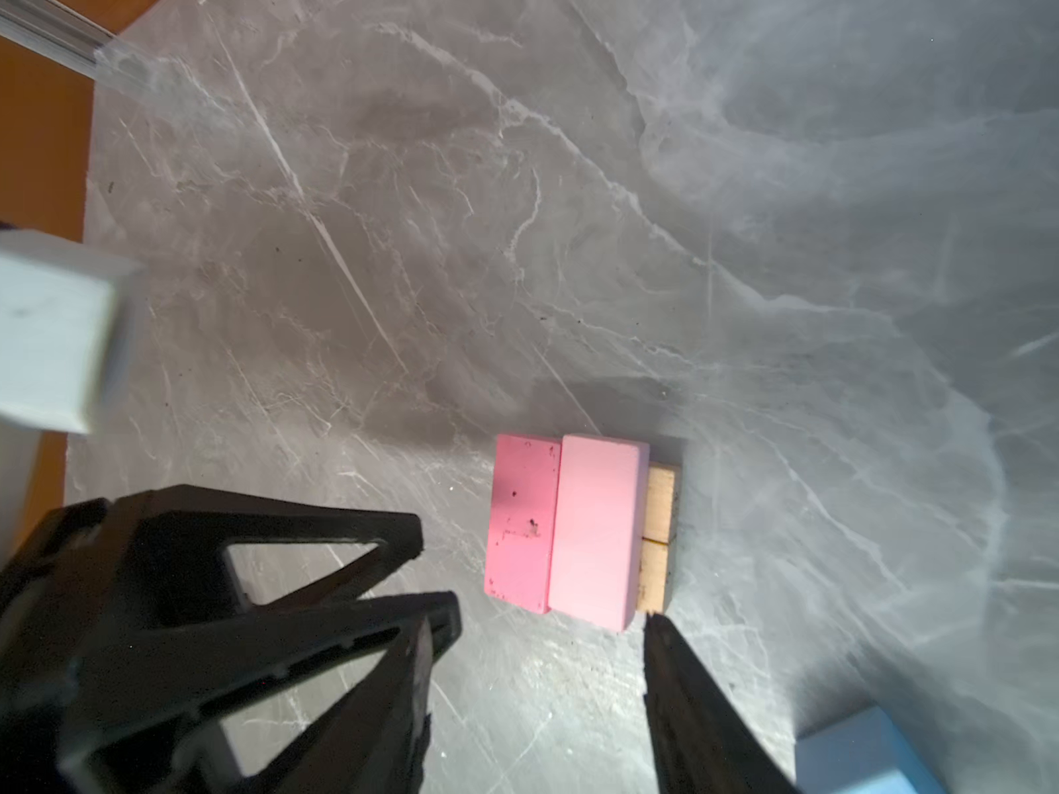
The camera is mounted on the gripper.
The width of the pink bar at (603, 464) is 0.031 meters.
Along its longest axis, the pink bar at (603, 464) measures 0.061 meters.
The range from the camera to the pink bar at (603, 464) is 0.157 meters.
